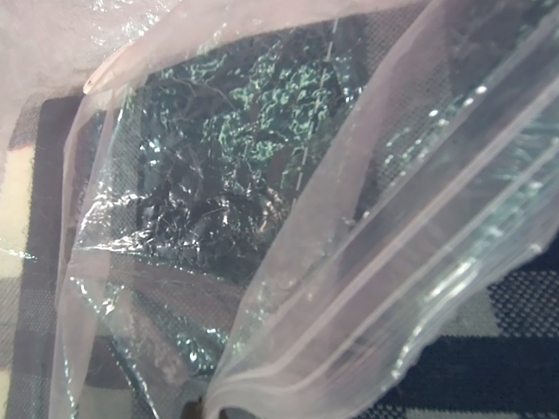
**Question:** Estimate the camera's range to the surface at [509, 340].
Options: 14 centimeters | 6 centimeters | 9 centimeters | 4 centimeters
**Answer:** 14 centimeters

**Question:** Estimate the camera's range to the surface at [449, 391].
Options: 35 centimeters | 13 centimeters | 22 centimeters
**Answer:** 13 centimeters

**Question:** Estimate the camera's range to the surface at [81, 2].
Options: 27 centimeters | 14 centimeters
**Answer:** 27 centimeters

